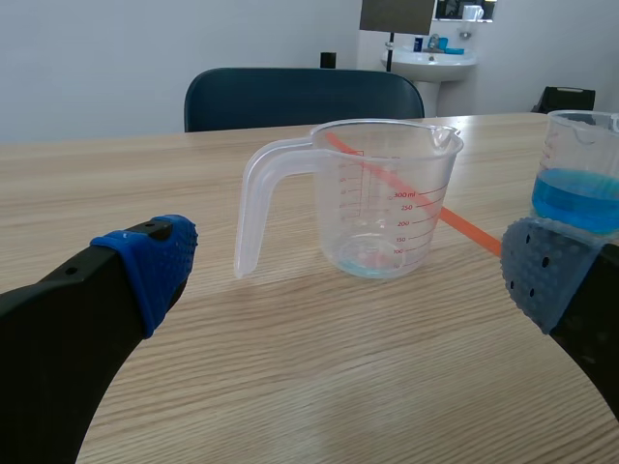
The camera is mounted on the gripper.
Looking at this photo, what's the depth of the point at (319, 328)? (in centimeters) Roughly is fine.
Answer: 21 cm.
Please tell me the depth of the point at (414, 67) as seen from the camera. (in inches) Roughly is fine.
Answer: 82 in.
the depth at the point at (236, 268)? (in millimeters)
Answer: 238 mm.
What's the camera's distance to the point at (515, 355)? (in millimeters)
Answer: 195 mm.
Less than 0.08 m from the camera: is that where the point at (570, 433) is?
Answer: No.
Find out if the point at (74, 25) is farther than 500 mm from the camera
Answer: Yes.
